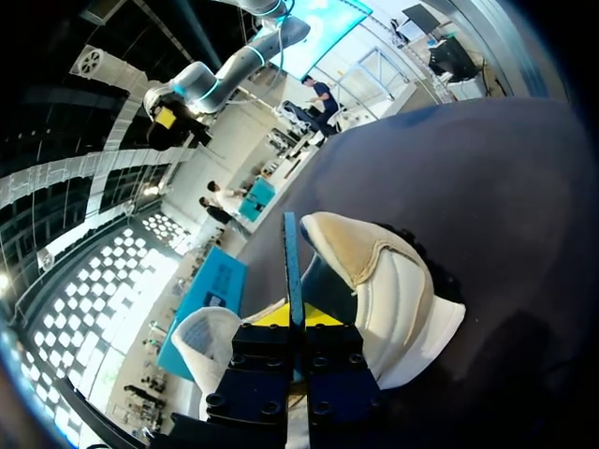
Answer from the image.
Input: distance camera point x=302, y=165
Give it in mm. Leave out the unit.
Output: 1374
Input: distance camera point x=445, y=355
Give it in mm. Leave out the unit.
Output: 84
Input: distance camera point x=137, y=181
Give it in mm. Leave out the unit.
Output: 5225
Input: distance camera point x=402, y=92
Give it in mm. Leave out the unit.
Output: 2133
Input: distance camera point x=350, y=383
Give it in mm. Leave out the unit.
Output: 52
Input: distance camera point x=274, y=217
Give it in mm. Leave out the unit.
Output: 771
